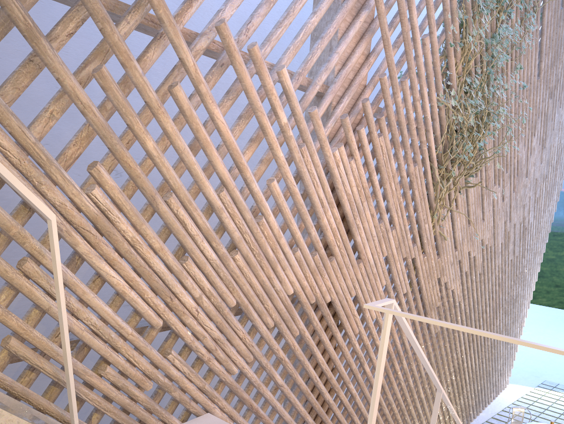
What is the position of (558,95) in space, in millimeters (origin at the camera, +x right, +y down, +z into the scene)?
(2378, -925, 4815)

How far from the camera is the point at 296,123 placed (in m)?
1.86

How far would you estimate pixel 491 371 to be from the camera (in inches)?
196

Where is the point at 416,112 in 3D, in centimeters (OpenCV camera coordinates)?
(63, -43, 260)

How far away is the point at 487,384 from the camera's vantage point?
16.5 feet

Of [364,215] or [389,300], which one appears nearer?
[389,300]

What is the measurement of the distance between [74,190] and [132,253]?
0.20 meters

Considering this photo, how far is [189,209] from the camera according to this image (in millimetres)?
1462

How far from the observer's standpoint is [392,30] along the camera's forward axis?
2.41 meters

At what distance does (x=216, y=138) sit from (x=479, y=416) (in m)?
3.91

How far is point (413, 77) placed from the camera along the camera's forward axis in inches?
98.6

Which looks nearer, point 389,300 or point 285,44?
point 389,300

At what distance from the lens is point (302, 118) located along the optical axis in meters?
1.85

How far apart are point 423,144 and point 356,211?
689 millimetres

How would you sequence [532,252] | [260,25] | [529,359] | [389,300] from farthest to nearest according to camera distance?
[529,359] > [532,252] > [260,25] > [389,300]

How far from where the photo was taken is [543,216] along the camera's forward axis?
546 centimetres

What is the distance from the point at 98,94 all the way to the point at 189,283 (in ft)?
6.17

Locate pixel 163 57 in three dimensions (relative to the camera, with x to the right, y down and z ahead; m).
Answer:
(-0.68, -0.82, 3.31)

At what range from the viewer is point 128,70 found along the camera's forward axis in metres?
1.31

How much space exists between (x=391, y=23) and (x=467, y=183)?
1.22 meters

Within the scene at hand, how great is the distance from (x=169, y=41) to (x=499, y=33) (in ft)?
7.90

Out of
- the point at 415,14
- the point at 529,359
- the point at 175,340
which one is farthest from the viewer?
the point at 529,359

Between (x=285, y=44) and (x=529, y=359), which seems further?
(x=529, y=359)
